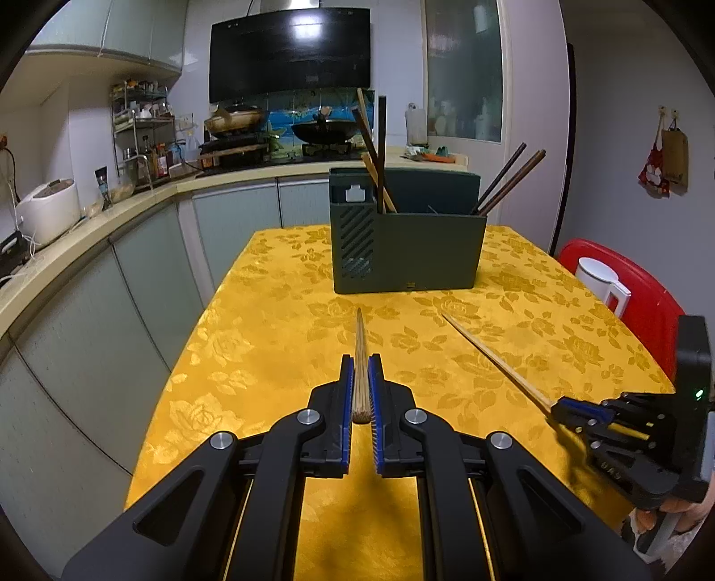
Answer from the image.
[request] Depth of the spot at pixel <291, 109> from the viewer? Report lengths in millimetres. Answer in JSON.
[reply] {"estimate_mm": 1229}
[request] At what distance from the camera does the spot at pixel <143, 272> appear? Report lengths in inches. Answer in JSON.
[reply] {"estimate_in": 27.5}
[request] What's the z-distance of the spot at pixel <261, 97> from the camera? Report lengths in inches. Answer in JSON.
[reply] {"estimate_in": 45.6}
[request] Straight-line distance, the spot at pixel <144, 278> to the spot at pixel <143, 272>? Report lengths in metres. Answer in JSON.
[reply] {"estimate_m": 0.022}
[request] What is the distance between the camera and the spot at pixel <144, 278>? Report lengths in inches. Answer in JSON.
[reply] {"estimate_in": 27.8}
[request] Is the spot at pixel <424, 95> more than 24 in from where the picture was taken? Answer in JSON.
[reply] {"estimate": true}
